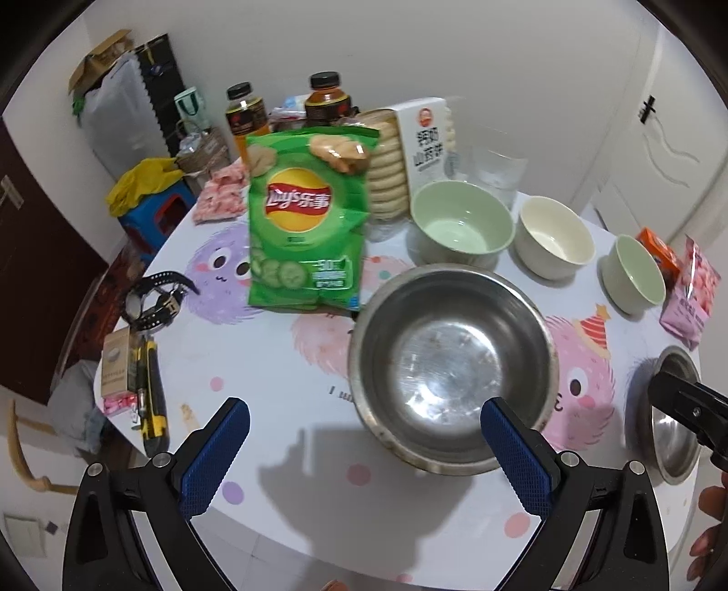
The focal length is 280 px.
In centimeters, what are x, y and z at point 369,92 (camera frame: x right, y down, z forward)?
(1.2, -79.0, 74.3)

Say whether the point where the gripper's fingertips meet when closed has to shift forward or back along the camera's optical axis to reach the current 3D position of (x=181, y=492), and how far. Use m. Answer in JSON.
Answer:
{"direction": "back", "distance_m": 0.078}

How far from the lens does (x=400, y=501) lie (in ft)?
0.694

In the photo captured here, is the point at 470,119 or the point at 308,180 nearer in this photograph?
the point at 308,180

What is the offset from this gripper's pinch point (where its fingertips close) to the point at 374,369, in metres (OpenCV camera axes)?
(0.008, 0.008, 0.108)

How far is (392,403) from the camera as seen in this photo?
0.812ft

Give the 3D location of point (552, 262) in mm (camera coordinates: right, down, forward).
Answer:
(210, -64, 260)

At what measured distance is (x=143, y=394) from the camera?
23.5cm

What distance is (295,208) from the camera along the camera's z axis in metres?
0.227

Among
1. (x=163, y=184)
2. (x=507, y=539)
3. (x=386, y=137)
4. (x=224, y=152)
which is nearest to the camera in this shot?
(x=507, y=539)

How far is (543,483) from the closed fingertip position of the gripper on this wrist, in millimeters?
90

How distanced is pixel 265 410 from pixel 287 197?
20.0cm

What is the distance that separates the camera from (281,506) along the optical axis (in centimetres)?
21.0

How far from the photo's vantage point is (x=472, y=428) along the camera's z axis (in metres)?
0.237

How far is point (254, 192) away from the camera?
0.228 m

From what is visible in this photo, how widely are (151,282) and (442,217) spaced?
16.18 inches

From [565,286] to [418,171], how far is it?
239 millimetres

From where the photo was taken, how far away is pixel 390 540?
0.637 ft

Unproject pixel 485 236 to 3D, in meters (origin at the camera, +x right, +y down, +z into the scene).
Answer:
(0.150, -0.105, 0.320)

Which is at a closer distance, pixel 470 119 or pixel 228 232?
pixel 228 232

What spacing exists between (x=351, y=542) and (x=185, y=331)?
0.969ft

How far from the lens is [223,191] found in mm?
358

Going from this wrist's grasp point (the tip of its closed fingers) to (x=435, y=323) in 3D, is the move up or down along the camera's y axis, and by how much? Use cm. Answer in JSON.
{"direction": "up", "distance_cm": 3.0}

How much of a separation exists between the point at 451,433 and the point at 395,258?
0.201m

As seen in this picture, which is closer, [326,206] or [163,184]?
[326,206]

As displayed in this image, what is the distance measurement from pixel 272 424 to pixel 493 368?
22.6 centimetres

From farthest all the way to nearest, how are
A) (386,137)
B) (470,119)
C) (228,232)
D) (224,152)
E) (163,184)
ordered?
(224,152) > (163,184) > (470,119) > (228,232) > (386,137)
